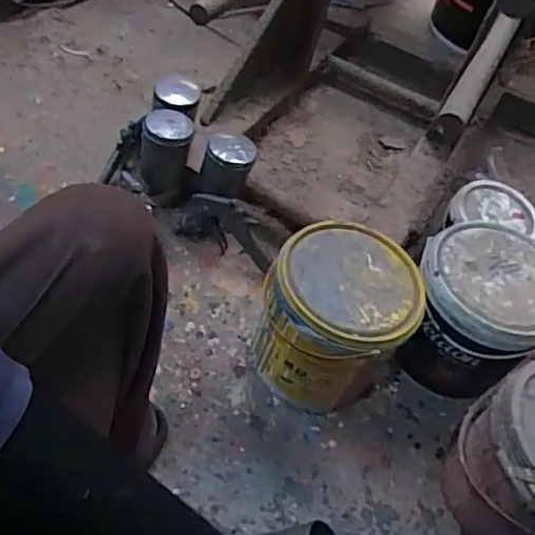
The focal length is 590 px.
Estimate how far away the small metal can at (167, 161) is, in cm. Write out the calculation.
Edge pixels: (174, 110), (151, 199)
True size: about 14.7 cm
Apparent size = sqrt((174 - 151)^2 + (199 - 110)^2) = 92 px
Depth = focal length * true size / apparent size = 590 * 14.7 / 92 = 94.3 cm
